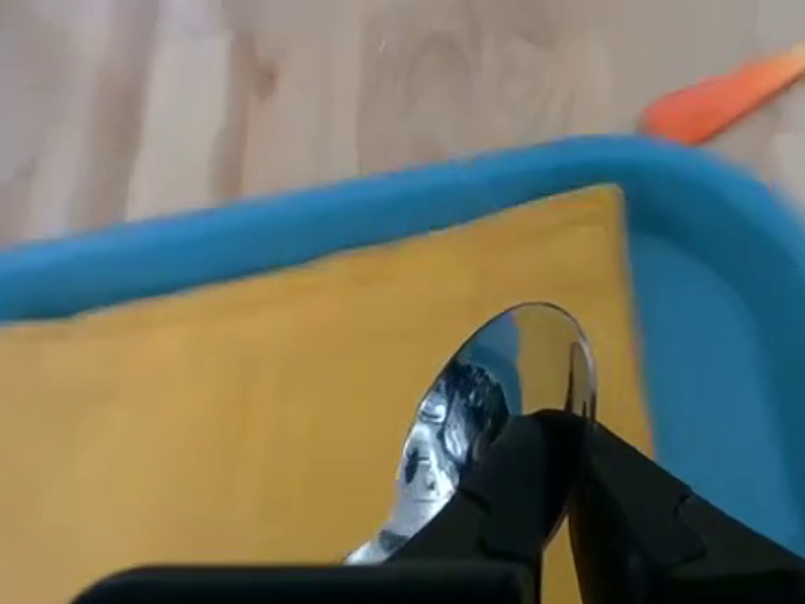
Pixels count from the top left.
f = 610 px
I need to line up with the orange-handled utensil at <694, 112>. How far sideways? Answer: right 55 millimeters
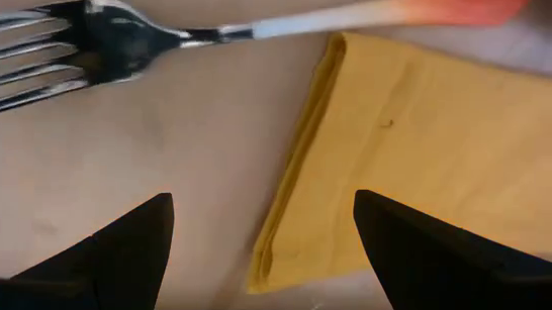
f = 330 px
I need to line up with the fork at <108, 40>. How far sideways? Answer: left 47 millimeters
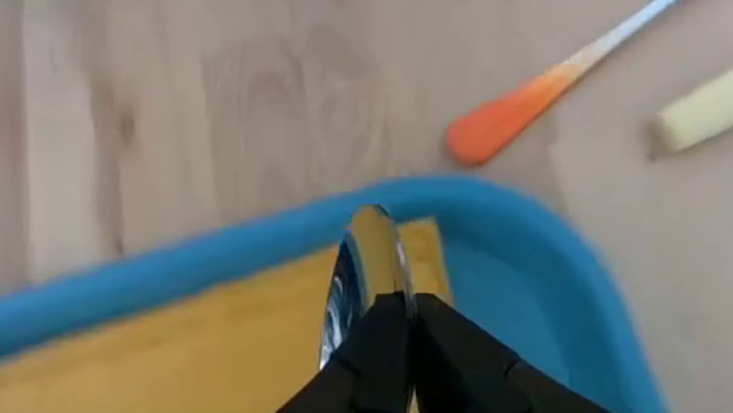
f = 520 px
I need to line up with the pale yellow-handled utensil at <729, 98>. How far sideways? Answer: right 138 millimeters
